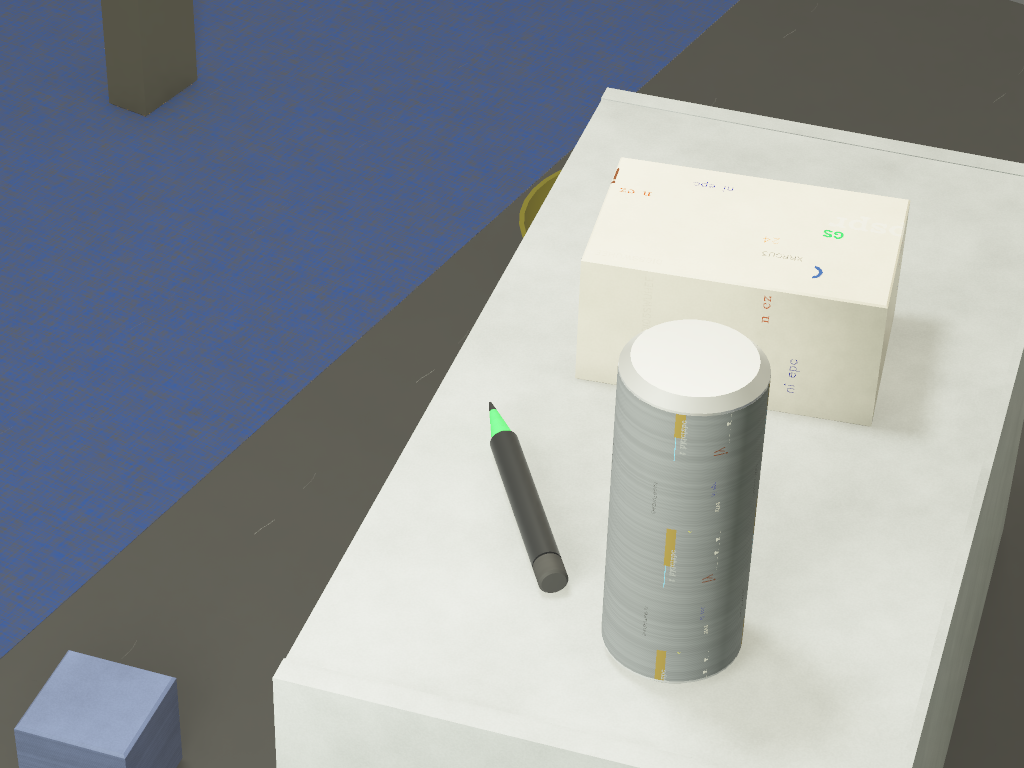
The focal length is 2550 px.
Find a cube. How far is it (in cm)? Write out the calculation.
Position in the image: (101, 718)
Edges: (28, 709), (178, 709)
Size in pixels = 178 - 28 = 150 px
True size: about 7.0 cm
Distance from the camera = focal length * true size / size in pixels = 2550 * 7.0 / 150 = 119.0 cm
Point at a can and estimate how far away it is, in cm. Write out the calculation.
Position in the image: (683, 499)
Edges: (674, 682), (697, 320)
Size in pixels = sqrt((697 - 674)^2 + (682 - 320)^2) = 363 px
True size: about 13.8 cm
Distance from the camera = focal length * true size / size in pixels = 2550 * 13.8 / 363 = 96.9 cm
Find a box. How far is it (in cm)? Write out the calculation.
Position in the image: (748, 278)
Edges: (581, 267), (893, 313)
Size in pixels = sqrt((893 - 581)^2 + (313 - 267)^2) = 315 px
True size: about 12.9 cm
Distance from the camera = focal length * true size / size in pixels = 2550 * 12.9 / 315 = 104.4 cm
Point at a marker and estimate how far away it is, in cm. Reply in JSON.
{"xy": [526, 506], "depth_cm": 100.5}
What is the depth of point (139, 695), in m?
1.168
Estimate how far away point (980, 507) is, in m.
1.030
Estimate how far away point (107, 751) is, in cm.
114.0
